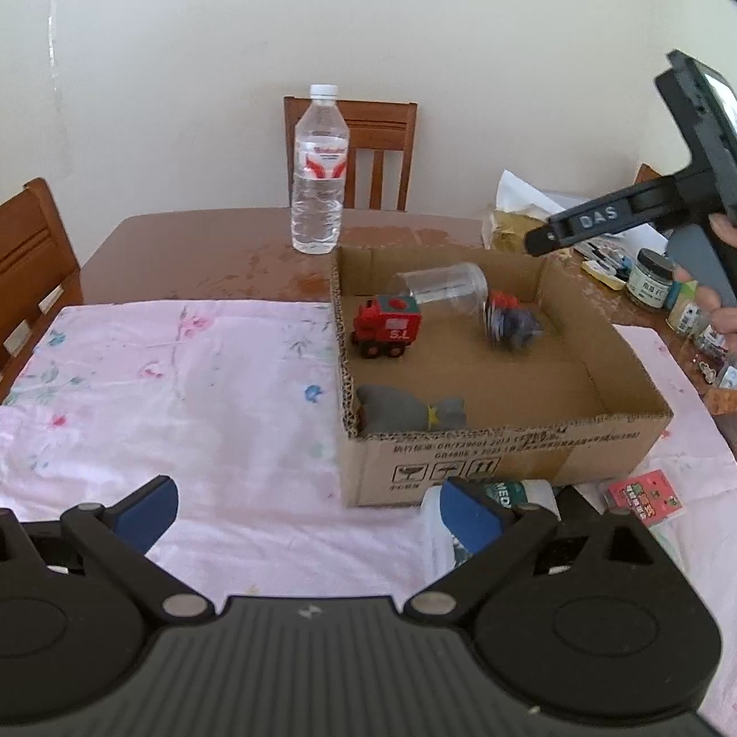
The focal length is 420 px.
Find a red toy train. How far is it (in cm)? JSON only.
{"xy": [388, 323], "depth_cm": 33.3}
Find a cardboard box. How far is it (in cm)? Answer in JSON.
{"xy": [570, 410], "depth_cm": 31.2}
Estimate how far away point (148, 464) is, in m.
0.285
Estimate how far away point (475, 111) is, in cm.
104.3
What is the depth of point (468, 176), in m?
1.194
